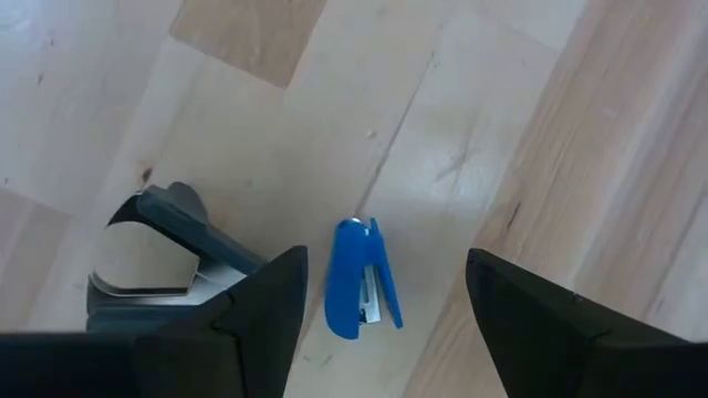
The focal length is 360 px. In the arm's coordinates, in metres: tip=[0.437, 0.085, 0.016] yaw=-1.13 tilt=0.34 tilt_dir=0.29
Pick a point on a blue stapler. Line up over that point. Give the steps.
Blue stapler: pixel (360, 266)
Going straight down, the gripper lands at: (385, 256)
Error right in the image ≈ -0.008 m
Error up in the image ≈ -0.003 m
Image right, in the arm's axes = (cos(yaw), sin(yaw)) = (cos(-1.13), sin(-1.13)) = (0.427, -0.904)
Image up, in the arm's axes = (-sin(yaw), cos(yaw)) = (0.904, 0.427)
Move = error right × image right + error up × image up = -0.008 × (0.427, -0.904) + (-0.003) × (0.904, 0.427) = (-0.006, 0.006) m
Target = tip + move = (0.437, 0.085) + (-0.006, 0.006) = (0.431, 0.091) m
Length of the move = √((-0.006)² + 0.006²) = 0.008 m
Lined up already (within 0.02 m)? 0.008 < 0.02, so yes
